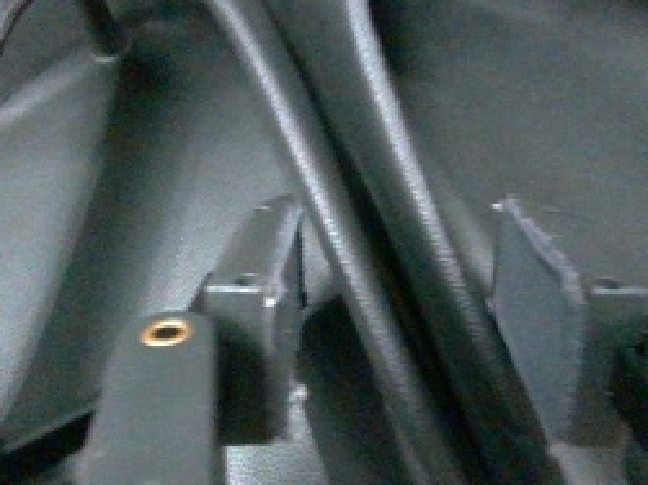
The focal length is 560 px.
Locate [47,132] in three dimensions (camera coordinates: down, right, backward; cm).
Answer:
(-3.4, -8.5, -17.4)

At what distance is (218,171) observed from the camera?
168 mm

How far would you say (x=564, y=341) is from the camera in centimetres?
7.8

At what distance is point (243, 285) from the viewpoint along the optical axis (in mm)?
77

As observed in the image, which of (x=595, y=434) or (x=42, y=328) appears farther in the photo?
(x=42, y=328)

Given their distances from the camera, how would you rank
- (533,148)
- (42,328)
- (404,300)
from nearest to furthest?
(404,300), (42,328), (533,148)

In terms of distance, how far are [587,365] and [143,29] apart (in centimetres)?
16.4

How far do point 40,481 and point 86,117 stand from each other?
0.136 metres

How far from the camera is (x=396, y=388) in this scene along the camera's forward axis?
3.71 inches

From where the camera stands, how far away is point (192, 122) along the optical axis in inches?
6.81

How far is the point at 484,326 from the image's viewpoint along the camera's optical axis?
0.315ft

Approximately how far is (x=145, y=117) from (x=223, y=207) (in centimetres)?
4.0

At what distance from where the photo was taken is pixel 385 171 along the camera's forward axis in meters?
0.107

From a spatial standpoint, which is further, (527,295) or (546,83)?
(546,83)

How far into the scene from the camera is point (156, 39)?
0.179 metres

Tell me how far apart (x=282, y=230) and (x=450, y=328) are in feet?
0.109

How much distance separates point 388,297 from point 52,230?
0.365ft

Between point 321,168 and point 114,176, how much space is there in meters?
0.089

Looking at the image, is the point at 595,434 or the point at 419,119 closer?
the point at 595,434

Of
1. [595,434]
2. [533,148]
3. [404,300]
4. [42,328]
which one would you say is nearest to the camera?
[595,434]

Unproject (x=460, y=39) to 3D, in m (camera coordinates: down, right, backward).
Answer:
(-0.066, 0.044, -0.177)

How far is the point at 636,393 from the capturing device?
70 mm

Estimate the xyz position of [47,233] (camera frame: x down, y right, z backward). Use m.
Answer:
(-0.003, -0.079, -0.164)
